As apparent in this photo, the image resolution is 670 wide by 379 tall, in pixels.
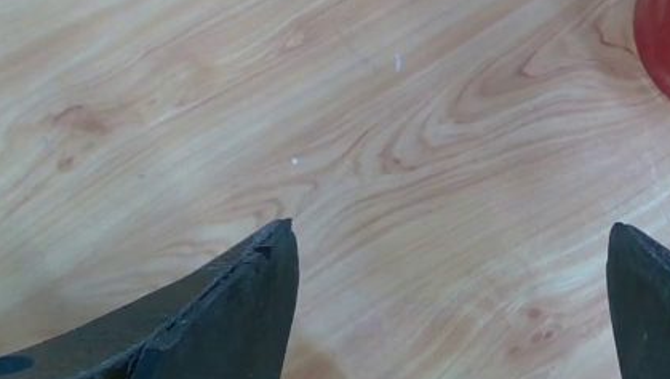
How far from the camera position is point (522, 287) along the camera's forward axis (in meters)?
0.304

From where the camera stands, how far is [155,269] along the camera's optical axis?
327 millimetres

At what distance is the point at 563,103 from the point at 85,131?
8.52 inches

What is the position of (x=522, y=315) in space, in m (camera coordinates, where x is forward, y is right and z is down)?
(0.304, 0.084, 0.057)

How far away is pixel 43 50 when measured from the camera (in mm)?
336

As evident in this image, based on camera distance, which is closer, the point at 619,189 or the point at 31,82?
the point at 619,189

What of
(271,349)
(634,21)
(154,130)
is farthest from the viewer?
(154,130)

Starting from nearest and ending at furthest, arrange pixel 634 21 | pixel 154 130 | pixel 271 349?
pixel 271 349
pixel 634 21
pixel 154 130

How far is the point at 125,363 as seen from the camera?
0.080 metres

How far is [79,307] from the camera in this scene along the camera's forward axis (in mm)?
331

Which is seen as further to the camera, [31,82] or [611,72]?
[31,82]

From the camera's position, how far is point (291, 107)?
12.61 inches

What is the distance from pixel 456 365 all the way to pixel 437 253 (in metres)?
0.050

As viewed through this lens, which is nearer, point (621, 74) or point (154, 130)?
point (621, 74)

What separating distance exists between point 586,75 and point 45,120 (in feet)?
0.806

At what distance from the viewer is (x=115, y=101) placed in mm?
331

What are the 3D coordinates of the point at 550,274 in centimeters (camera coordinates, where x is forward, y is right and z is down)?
(30.2, 9.7, 3.8)

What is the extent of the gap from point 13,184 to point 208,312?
0.268 metres

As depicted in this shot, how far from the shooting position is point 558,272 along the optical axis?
30.2 cm

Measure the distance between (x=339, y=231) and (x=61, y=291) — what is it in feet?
0.411

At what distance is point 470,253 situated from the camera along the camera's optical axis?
12.10 inches

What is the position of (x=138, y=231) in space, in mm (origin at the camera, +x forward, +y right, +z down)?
(328, -85, 18)

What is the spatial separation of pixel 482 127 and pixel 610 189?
0.213 feet
